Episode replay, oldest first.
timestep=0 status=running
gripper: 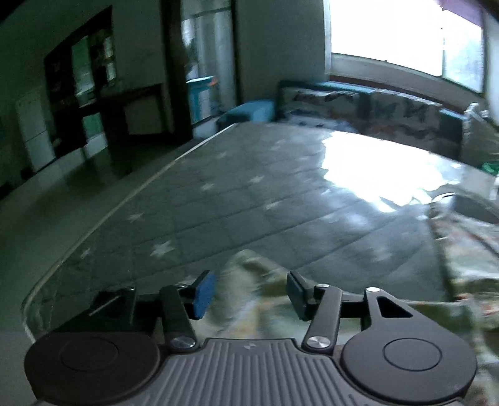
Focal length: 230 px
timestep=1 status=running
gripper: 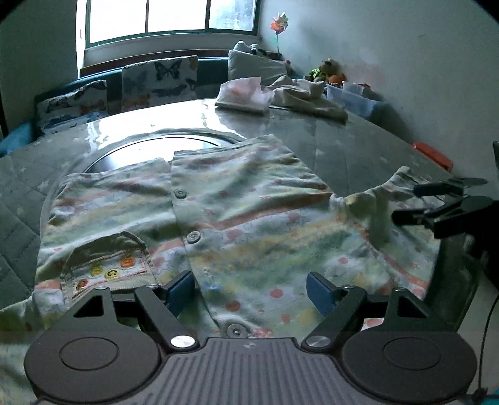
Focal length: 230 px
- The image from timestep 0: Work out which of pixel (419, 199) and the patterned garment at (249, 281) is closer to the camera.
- The patterned garment at (249, 281).
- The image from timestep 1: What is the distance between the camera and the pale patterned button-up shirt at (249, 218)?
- 22.1 cm.
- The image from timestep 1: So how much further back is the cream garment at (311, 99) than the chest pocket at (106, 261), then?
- 40.4 cm.
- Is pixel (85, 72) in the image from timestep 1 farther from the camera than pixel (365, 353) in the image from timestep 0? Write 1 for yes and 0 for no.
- 1
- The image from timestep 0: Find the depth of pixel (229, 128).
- 58.9 cm.
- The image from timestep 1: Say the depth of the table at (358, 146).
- 41.2 cm.
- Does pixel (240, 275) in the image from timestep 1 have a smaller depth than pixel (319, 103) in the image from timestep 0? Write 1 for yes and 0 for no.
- 1
